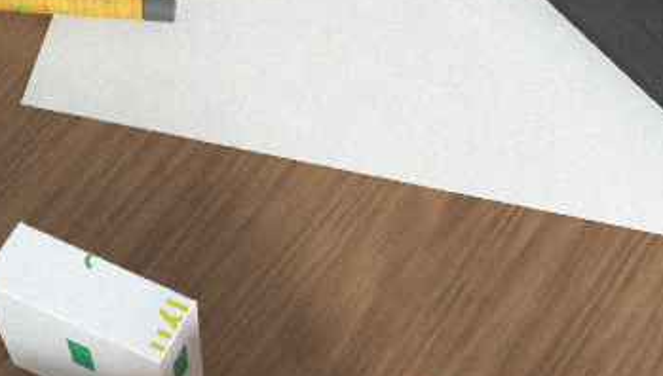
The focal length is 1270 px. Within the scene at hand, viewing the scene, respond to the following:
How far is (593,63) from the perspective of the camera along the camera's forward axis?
2.045 ft

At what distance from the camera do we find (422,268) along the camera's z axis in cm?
56.2

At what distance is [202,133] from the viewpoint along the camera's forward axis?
23.18 inches

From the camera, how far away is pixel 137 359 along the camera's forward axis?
1.498 ft
